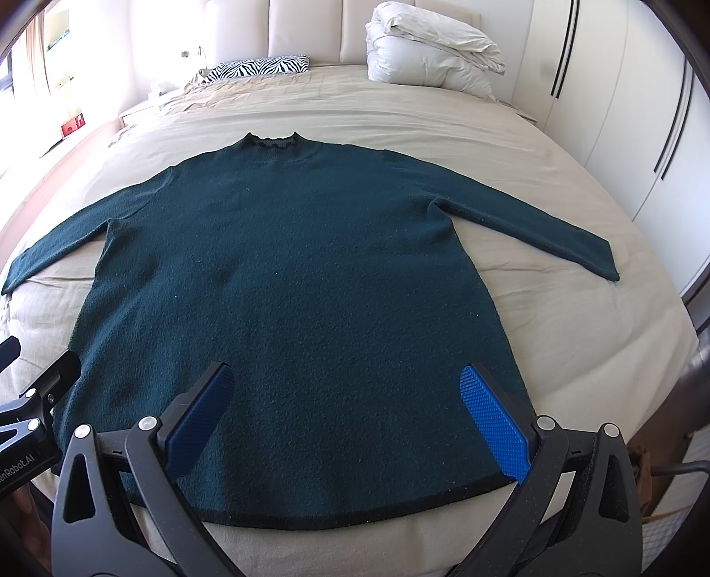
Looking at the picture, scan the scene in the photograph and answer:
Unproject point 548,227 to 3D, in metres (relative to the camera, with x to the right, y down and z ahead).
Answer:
(0.329, -0.095, 0.359)

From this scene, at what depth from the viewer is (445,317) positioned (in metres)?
0.229

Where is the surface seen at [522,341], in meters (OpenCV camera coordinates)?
(0.175, 0.057, 0.234)

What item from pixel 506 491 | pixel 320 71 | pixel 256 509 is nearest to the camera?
pixel 256 509

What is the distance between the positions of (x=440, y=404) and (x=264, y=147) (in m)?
0.432

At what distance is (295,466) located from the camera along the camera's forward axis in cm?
13.9

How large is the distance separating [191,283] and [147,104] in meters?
2.027

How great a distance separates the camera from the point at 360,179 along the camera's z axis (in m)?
0.354

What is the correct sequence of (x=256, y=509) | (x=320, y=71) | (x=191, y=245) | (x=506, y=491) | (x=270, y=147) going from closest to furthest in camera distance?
(x=256, y=509) < (x=506, y=491) < (x=191, y=245) < (x=270, y=147) < (x=320, y=71)

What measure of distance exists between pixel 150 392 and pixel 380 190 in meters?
0.333

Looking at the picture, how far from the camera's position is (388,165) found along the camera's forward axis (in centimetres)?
39.7

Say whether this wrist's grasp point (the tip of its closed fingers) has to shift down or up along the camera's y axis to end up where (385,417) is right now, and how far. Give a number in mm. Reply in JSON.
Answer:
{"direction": "down", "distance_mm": 51}

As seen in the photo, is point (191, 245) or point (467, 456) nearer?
point (467, 456)

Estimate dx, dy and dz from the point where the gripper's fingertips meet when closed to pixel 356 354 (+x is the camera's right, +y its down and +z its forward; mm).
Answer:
(3, 13, 62)

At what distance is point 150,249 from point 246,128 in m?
0.444

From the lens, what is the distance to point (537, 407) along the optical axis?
19.0cm

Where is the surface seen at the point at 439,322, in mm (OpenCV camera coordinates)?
(77, 32, 226)

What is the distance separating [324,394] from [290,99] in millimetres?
874

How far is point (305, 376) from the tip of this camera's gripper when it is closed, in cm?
5.9

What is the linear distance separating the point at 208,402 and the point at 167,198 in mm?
317

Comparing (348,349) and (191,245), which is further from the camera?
(191,245)

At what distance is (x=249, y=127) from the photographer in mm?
531

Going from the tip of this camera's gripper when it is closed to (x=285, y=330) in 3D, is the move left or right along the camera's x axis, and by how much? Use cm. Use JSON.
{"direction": "left", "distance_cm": 4.7}

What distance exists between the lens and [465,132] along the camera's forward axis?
597 mm

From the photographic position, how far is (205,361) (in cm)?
17.0

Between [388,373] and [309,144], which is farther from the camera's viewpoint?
[309,144]

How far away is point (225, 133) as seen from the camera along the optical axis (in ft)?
1.669
